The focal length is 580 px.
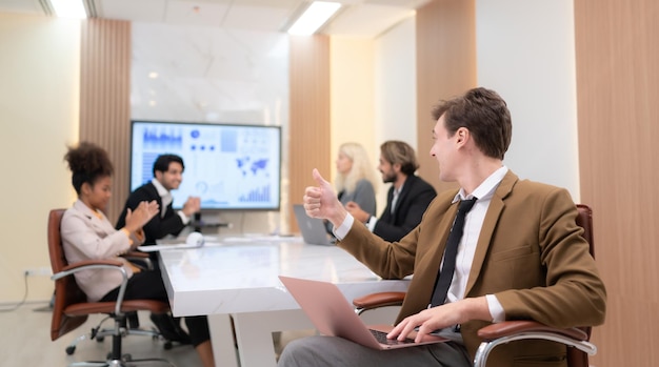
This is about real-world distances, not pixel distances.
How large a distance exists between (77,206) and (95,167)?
10.2 inches

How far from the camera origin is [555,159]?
12.8 feet

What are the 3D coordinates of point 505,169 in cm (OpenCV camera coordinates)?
(55, -4, 180)

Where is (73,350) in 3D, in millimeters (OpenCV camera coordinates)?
(-1762, 1151, 3955)

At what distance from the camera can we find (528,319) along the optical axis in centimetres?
148

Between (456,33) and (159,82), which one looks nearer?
(456,33)

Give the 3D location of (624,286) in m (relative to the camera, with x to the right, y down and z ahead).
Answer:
(1.63, 0.57, 3.18)

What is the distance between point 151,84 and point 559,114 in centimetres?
433

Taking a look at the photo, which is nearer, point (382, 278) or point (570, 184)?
point (382, 278)

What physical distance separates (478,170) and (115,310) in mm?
2272

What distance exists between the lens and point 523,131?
13.8 ft

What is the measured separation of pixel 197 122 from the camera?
630cm

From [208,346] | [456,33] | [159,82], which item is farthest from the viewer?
[159,82]

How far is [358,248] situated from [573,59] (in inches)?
95.9

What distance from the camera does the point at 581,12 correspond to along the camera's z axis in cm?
355

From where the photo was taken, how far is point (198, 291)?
1.87 metres

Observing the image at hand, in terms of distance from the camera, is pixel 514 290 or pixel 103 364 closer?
pixel 514 290

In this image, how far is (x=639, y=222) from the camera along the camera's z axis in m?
3.06

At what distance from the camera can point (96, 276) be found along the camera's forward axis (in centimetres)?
326

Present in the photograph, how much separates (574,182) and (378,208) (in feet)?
11.2

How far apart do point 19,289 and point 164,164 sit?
255 centimetres

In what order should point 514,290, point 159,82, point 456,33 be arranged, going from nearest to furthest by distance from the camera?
point 514,290 → point 456,33 → point 159,82

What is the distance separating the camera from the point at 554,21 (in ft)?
12.8
